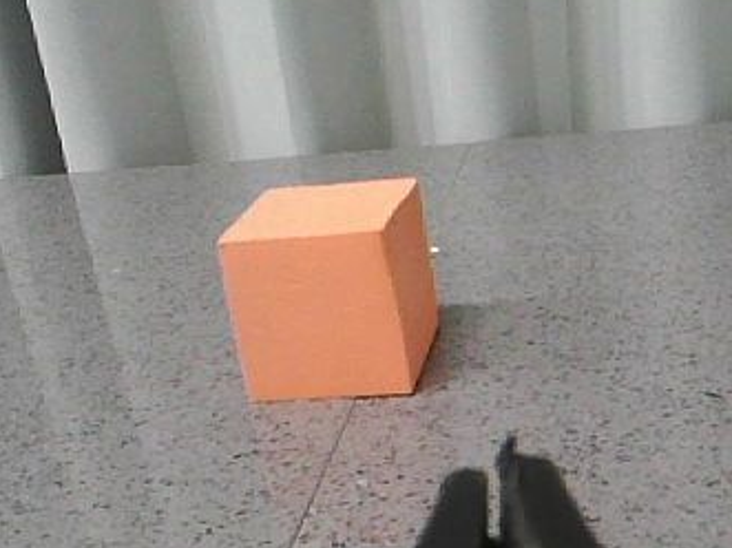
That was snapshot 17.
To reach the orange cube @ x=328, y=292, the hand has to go left.
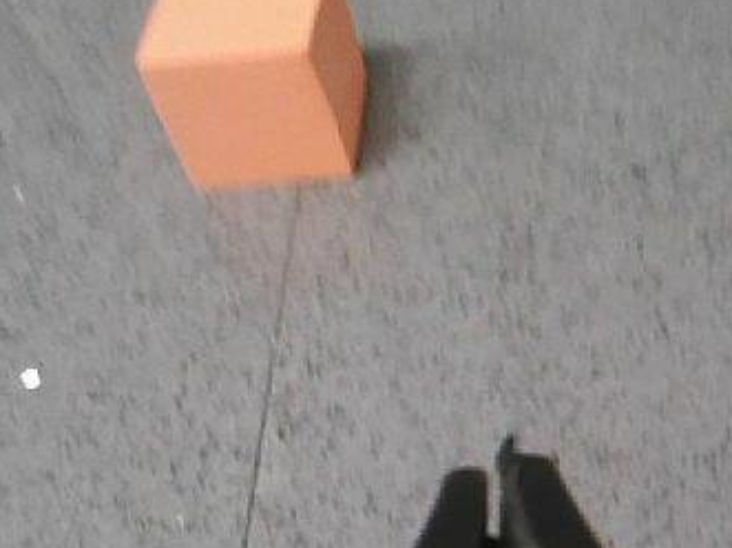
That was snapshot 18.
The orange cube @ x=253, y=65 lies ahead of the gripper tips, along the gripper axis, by 25.9cm.
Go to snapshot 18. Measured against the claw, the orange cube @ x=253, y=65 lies left.
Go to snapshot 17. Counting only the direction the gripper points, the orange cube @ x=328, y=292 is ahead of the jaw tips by 24.6cm.
